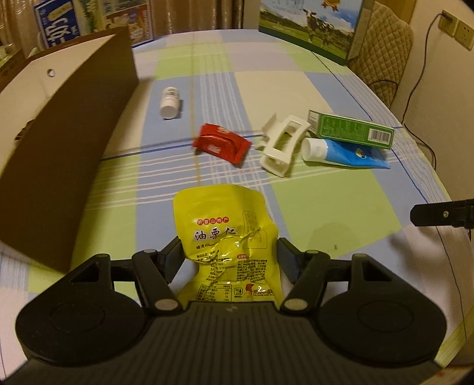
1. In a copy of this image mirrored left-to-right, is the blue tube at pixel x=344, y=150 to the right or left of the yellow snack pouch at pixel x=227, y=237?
left
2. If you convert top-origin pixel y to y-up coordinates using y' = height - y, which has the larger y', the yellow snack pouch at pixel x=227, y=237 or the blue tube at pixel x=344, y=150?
the blue tube
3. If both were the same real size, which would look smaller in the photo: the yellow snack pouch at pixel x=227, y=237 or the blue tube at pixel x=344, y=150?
the blue tube
